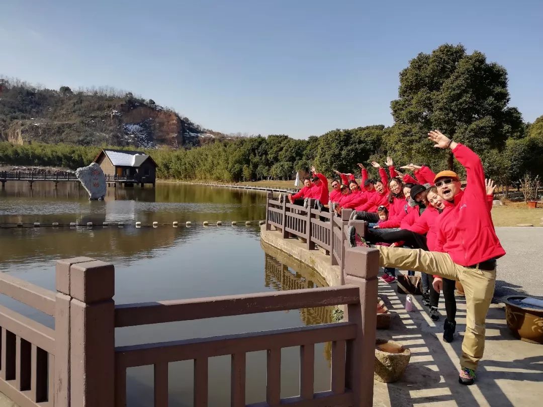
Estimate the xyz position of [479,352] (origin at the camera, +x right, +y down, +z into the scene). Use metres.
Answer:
(1.89, 1.35, 3.79)

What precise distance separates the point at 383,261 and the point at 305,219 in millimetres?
8024

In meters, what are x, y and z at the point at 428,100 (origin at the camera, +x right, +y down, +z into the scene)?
(9.65, -6.37, 25.73)

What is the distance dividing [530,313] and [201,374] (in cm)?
403

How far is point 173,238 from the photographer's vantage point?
55.2ft

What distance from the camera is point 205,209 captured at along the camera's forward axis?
28922 mm

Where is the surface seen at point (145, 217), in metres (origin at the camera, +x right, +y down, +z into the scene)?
(-7.20, 0.79, 23.86)

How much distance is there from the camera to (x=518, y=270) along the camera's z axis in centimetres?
898

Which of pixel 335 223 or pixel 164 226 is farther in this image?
pixel 164 226

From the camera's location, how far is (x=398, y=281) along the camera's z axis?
22.7ft

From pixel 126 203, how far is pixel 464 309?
103 ft

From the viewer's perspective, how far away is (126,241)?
1562 cm

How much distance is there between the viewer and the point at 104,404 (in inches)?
88.7

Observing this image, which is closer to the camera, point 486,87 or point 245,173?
point 486,87

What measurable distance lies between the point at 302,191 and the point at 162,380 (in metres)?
11.8

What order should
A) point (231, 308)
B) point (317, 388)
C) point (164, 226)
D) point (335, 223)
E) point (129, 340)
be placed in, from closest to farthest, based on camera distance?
point (231, 308), point (317, 388), point (129, 340), point (335, 223), point (164, 226)

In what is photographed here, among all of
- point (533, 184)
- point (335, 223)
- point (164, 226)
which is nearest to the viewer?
point (335, 223)

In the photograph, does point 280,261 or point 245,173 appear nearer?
point 280,261

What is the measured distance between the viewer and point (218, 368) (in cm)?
575

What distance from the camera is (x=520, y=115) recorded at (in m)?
26.3

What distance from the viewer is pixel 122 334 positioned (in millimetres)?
6609

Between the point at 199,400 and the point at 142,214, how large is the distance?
24.1 metres

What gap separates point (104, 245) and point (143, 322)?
13.3 meters
